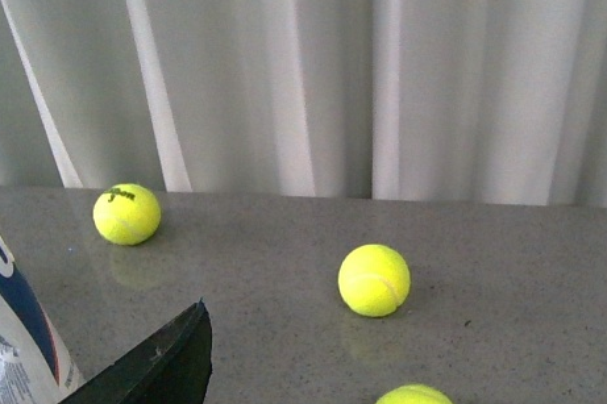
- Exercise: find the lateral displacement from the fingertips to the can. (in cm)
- 20.7 centimeters left
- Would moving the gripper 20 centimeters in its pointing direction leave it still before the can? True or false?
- false
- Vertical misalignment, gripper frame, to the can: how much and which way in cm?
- 15.3 centimeters down
